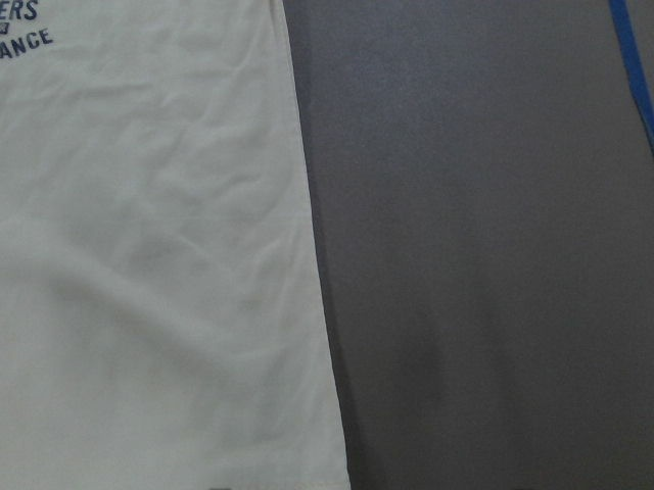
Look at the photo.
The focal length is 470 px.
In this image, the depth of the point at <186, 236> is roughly 0.220 m.
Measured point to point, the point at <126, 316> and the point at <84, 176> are 0.073 m apart.
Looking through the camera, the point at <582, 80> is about 0.251 m away.
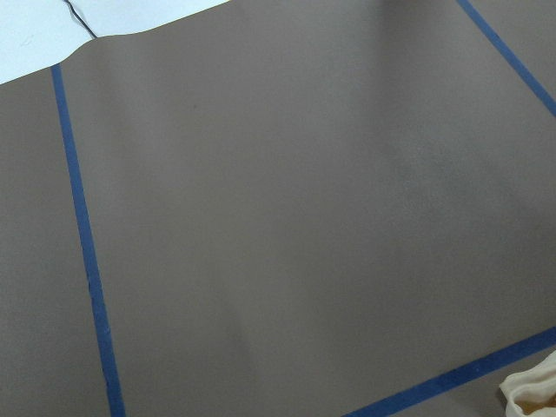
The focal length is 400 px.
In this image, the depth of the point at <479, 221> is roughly 0.302 m.
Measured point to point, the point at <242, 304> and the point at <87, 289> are 0.124 m apart.
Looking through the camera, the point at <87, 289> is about 0.313 m away.
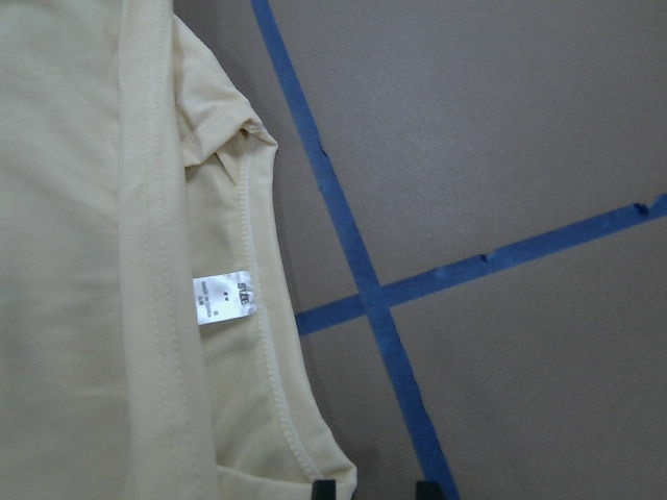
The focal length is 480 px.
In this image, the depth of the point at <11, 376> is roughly 0.205 m.
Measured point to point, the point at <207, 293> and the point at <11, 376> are 0.092 m apart.
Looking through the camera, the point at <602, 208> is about 0.217 m away.
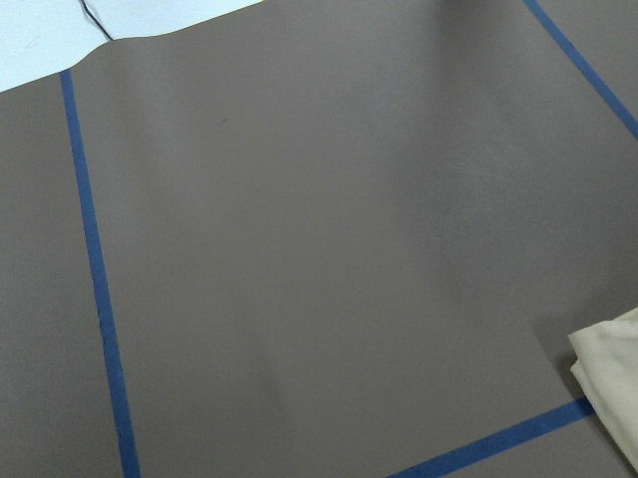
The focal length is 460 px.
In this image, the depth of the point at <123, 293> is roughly 0.323 m.
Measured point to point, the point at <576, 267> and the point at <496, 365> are 0.085 m apart.
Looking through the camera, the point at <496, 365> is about 0.280 m away.
